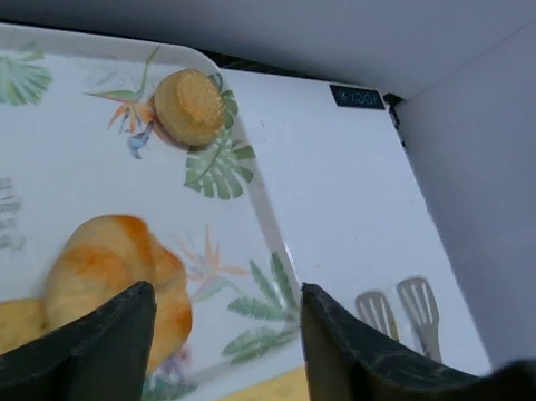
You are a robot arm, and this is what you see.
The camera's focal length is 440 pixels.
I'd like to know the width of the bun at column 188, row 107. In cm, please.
6.3 cm
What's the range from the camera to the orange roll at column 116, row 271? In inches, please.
10.7 in
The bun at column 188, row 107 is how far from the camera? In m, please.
0.371 m
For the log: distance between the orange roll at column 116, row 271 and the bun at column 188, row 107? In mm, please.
170 mm
